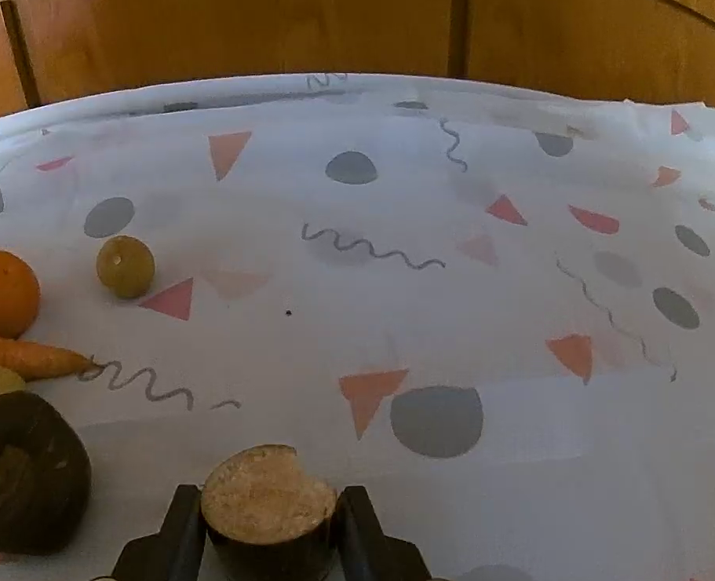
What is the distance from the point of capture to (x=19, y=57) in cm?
32.2

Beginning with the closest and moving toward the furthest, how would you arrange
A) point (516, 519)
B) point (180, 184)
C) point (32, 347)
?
point (516, 519), point (32, 347), point (180, 184)

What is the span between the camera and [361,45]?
14.97 inches

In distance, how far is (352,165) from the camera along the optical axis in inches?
10.88

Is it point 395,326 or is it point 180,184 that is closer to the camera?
point 395,326

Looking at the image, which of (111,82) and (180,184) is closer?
(180,184)

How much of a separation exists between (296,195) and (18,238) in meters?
0.160

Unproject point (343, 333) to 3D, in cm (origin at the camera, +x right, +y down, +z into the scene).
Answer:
(-0.5, 1.6, 18.1)

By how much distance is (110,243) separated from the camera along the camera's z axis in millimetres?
187

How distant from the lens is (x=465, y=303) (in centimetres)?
20.0

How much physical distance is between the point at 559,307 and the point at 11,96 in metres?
0.464

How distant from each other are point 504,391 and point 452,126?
178 mm

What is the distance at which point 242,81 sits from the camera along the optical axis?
36.7 centimetres

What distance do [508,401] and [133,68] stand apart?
0.388 m

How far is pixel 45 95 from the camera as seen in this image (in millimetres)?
349

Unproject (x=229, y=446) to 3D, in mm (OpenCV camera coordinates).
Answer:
(-39, 47, 138)

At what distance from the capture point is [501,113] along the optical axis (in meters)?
0.379

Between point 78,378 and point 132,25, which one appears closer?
point 78,378

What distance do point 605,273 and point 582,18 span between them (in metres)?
0.304

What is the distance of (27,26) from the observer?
1.008 feet

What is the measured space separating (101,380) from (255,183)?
14.7 cm

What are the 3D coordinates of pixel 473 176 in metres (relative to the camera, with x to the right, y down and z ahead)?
(0.071, -0.070, 0.283)

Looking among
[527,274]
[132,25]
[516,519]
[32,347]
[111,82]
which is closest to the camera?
[516,519]
